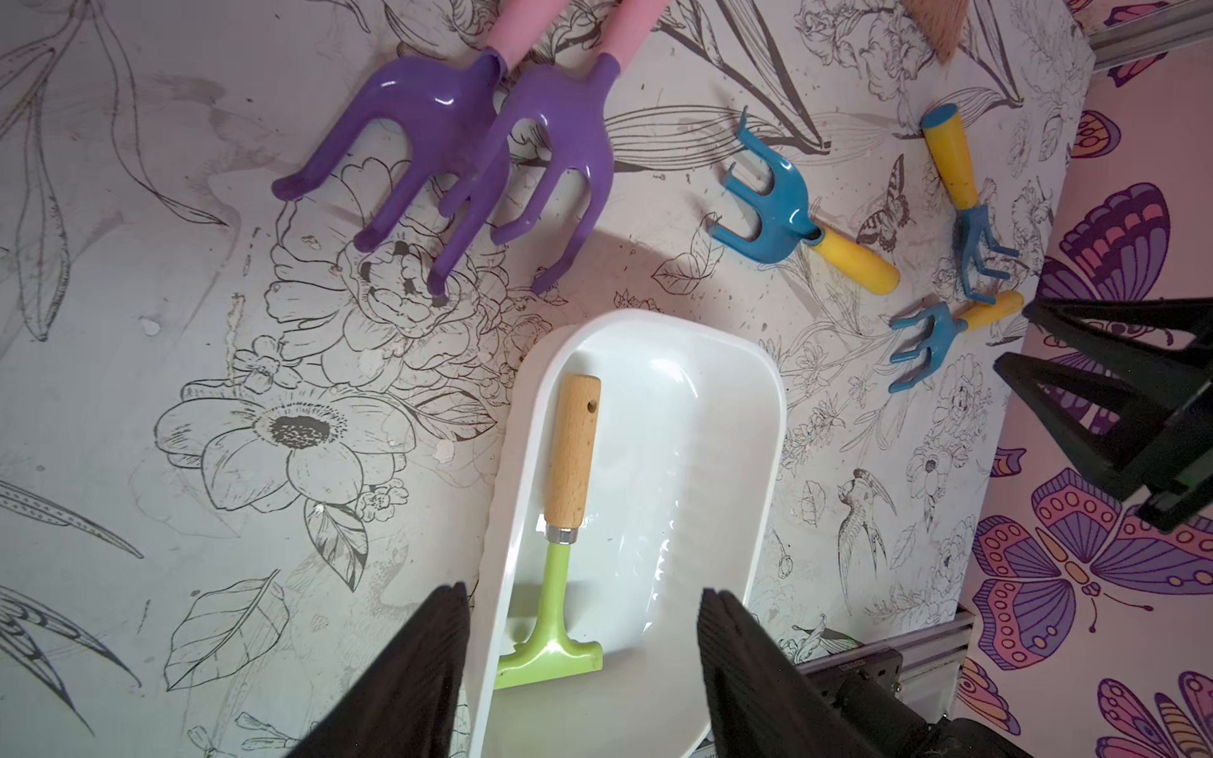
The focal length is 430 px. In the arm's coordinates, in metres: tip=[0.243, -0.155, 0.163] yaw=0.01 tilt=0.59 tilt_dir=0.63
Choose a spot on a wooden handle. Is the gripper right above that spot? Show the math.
Wooden handle: pixel (570, 459)
Spot straight below the gripper: (449, 435)
Error right in the picture ≈ 0.059 m
Error up in the picture ≈ -0.015 m
Picture right, in the arm's axes = (cos(yaw), sin(yaw)) = (cos(0.01), sin(0.01)) = (1.000, 0.010)
Picture up, in the arm's axes = (-sin(yaw), cos(yaw)) = (-0.010, 1.000)
Move = error right × picture right + error up × picture up = 0.059 × (1.000, 0.010) + (-0.015) × (-0.010, 1.000) = (0.059, -0.014) m
New position = tip + move = (0.243, -0.155) + (0.059, -0.014) = (0.302, -0.169) m
Distance to move = √(0.059² + (-0.014)²) = 0.061 m
Lined up (within 0.02 m)? 0.061 ≥ 0.02, so no
